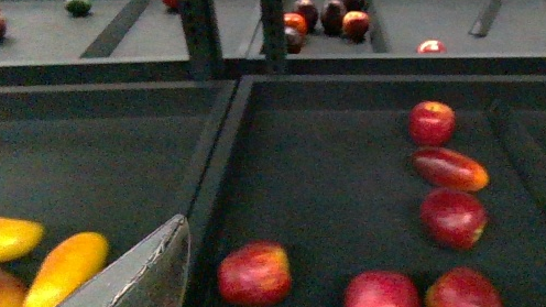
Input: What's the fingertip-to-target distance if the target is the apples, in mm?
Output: That's about 418 mm.
